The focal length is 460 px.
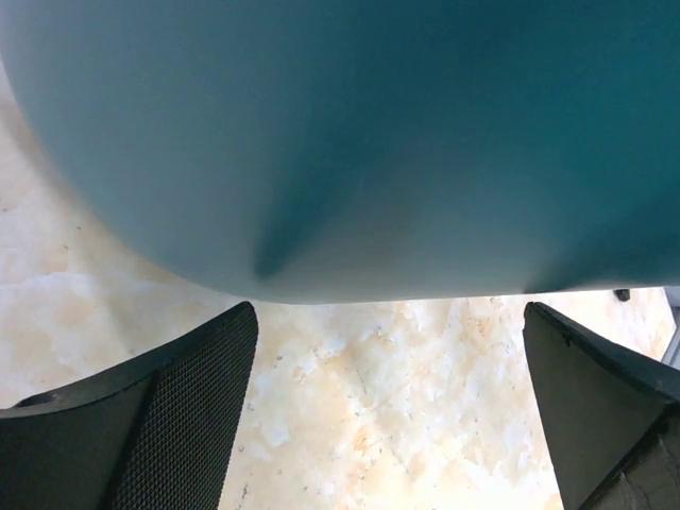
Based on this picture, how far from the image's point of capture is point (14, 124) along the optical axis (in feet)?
0.644

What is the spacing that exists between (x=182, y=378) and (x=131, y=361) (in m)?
0.011

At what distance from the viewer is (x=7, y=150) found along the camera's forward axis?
0.194 meters

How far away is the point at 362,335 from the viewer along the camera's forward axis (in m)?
0.279

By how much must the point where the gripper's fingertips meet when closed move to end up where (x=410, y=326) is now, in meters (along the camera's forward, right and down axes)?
(0.154, 0.031, 0.028)

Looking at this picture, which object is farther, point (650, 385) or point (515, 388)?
point (515, 388)

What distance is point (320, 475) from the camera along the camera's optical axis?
24.7 centimetres

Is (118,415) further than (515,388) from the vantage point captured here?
No

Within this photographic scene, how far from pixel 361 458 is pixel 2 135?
0.753 ft

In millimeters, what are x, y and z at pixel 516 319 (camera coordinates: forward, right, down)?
(372, 149, 54)

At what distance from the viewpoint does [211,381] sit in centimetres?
11.6

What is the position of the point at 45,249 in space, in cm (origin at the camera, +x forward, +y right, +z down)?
(19.5, -11.7, -0.2)

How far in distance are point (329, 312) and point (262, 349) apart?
0.150 feet

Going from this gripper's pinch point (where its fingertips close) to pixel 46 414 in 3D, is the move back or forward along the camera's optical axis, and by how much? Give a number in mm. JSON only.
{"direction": "back", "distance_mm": 82}

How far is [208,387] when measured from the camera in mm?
114

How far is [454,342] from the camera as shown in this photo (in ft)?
1.063

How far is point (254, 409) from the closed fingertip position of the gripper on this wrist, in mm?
113

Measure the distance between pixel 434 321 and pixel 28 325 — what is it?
225mm

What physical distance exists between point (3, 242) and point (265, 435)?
0.455 feet

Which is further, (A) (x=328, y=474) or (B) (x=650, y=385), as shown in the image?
(A) (x=328, y=474)

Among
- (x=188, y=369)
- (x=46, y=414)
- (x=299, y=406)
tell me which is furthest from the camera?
(x=299, y=406)

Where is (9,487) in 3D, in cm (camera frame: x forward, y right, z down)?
(6.1, -4.1, 2.9)

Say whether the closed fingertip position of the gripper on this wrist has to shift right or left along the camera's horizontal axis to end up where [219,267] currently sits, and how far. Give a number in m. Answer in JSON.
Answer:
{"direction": "left", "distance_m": 0.059}

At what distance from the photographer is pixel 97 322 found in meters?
0.201

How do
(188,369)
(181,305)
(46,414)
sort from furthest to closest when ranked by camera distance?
(181,305) > (188,369) > (46,414)

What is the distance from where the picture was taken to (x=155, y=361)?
100 mm
